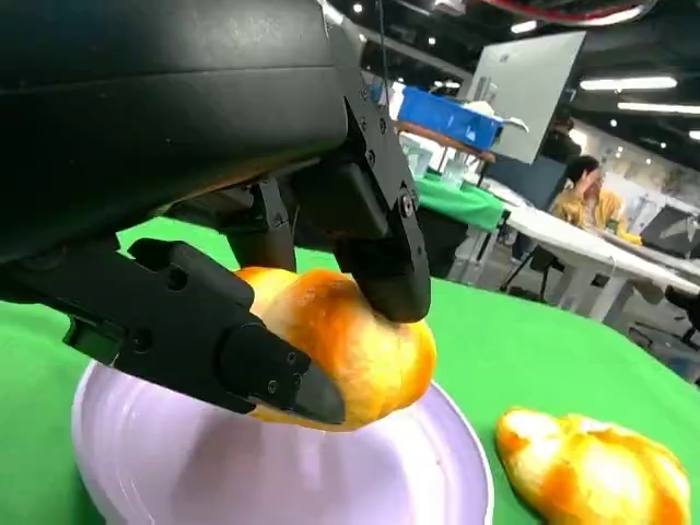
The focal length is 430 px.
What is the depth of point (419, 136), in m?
0.998
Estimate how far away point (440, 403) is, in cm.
26.7
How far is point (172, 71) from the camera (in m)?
0.060
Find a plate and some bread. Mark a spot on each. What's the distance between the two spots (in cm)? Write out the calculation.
Plate: at (166, 458), depth ≈ 18.6 cm
Bread: at (582, 469), depth ≈ 22.5 cm
Difference in the image plane ≈ 20.3 cm
Depth difference = 22.5 - 18.6 = 3.9 cm
Distance = √(difference in the image plane² + depth difference²) = √(20.3² + 3.9²) = 20.7 cm
